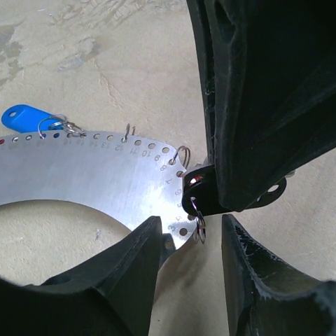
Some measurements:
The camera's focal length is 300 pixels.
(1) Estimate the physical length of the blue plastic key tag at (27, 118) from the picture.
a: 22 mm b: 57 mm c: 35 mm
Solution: c
